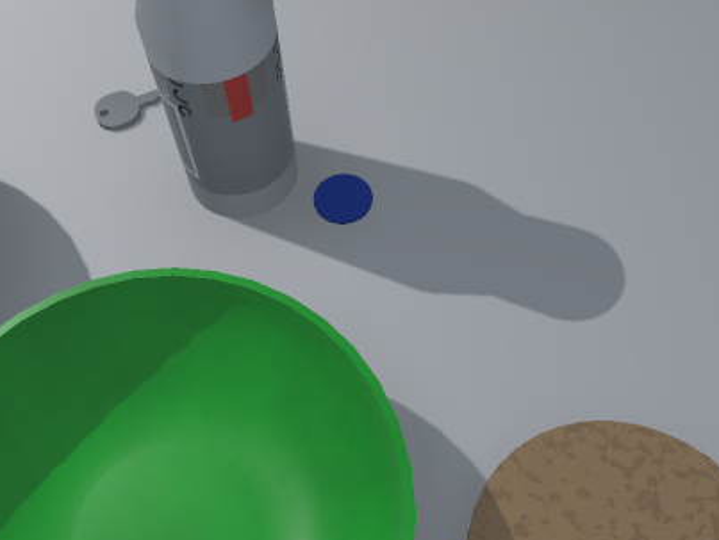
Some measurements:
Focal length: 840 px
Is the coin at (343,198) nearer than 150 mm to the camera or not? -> Nope.
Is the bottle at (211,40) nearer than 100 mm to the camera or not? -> Nope.
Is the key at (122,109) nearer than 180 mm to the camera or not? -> Nope.
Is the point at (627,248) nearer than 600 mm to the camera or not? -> Yep.
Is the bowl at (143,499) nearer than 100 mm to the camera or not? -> Nope.
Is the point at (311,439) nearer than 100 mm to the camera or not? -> Nope.
